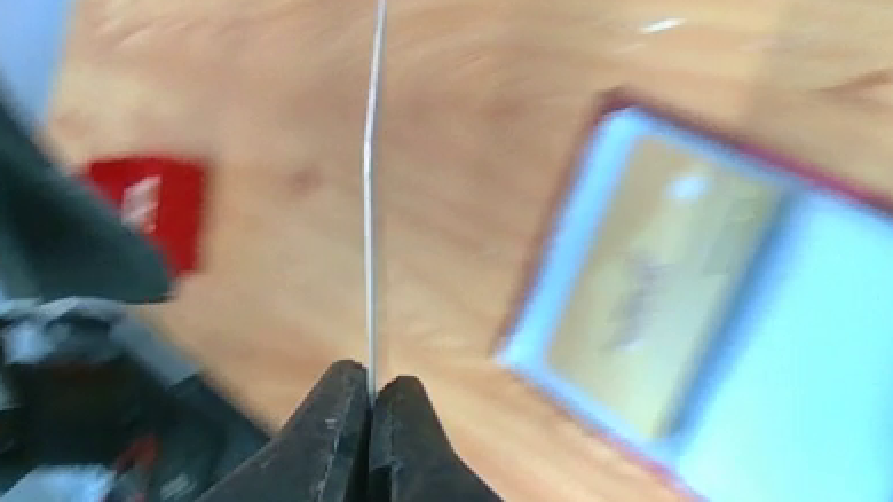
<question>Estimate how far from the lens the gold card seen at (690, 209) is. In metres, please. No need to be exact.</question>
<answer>Approx. 0.30 m.</answer>
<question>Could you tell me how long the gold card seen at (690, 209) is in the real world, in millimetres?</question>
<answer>Approx. 84 mm.</answer>
